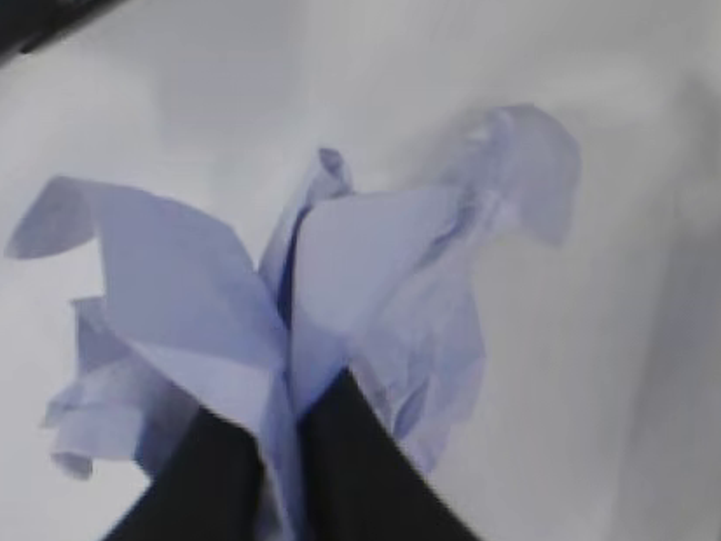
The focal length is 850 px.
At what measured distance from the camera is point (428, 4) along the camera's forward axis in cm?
18.1

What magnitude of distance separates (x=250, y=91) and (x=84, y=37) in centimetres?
3.8

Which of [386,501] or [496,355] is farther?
[496,355]

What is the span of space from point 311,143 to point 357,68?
19 millimetres

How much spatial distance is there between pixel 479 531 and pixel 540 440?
0.026 meters

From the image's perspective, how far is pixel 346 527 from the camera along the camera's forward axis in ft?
0.263

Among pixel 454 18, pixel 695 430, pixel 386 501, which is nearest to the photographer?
pixel 386 501

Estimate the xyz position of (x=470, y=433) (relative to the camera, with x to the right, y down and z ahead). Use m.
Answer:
(0.025, 0.037, 0.203)

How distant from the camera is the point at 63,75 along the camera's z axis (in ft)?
0.597

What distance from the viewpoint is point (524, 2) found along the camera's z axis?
182mm

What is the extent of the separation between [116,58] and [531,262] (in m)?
0.102

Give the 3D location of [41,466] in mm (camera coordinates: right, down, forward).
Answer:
(-76, 47, 202)

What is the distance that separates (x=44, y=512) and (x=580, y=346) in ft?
0.431

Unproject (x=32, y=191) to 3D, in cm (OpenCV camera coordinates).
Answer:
(-7.4, -1.8, 18.8)

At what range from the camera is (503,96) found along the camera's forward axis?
18.6 cm

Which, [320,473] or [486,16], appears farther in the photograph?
[486,16]

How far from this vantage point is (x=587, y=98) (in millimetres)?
187

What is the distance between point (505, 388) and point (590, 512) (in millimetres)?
36

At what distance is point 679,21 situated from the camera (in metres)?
0.184

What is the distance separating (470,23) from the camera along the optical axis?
183 mm

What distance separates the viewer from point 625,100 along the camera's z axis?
18.7 centimetres

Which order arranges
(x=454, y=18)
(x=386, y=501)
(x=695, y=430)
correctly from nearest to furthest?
(x=386, y=501) < (x=454, y=18) < (x=695, y=430)

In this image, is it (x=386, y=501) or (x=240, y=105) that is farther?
(x=240, y=105)
